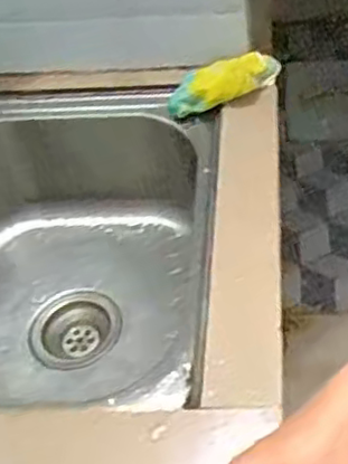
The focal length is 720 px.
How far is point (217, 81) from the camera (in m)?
0.83
